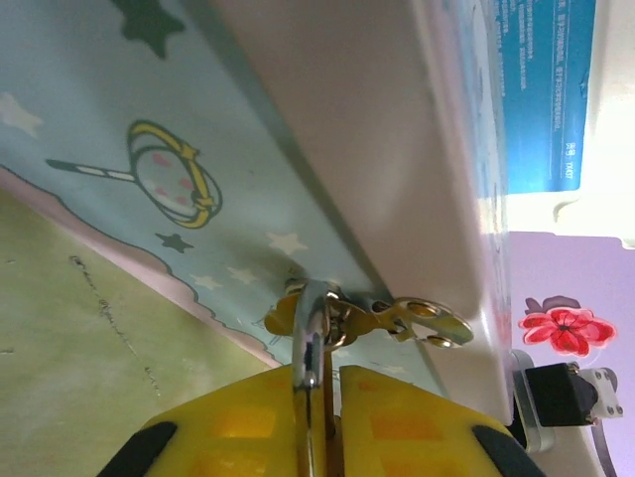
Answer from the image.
(1) What's the z-distance of the point at <517, 138> from the camera (inches)?
Solution: 10.0 in
(2) Could you estimate how far the point at <407, 426> is from the camera (inches)?
Solution: 2.7 in
(3) Depth order question: does the point at <586, 176> come after the point at <550, 311> going away from the camera? True or false?
Solution: false
(4) Checking: how far is the point at <567, 367> from my camera right now (inches)?
Solution: 6.2 in
(5) please estimate depth for the point at <554, 346>
Answer in inches.
Solution: 22.6 in
(6) dist the point at <614, 128> to the point at <567, 367> (inches)?
Solution: 6.1 in
(7) Depth of the point at <614, 128> from the viewer (inches)?
Solution: 8.9 in
